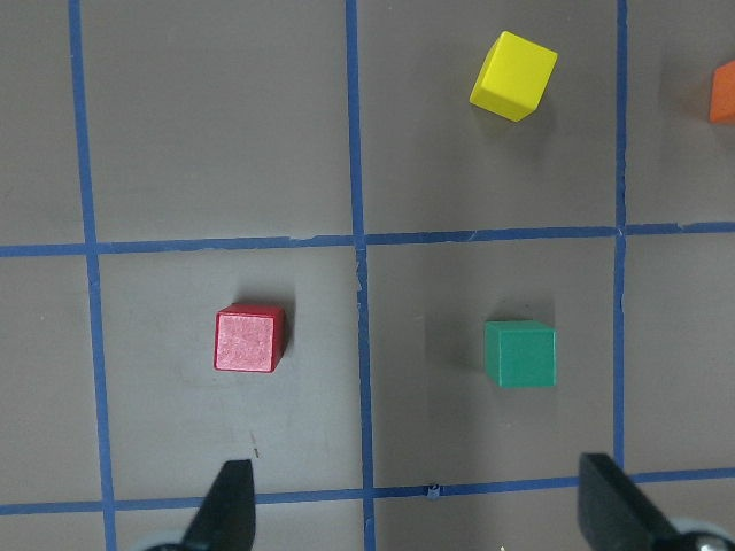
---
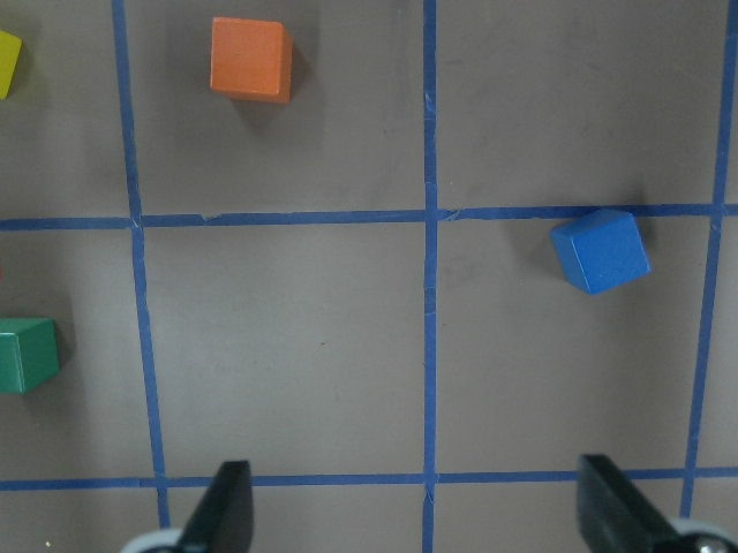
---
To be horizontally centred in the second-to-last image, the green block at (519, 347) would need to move left.
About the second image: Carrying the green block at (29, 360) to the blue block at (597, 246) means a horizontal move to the right in the frame.
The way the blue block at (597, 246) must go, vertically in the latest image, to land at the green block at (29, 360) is down.
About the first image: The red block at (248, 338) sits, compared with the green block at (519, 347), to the left in the photo.
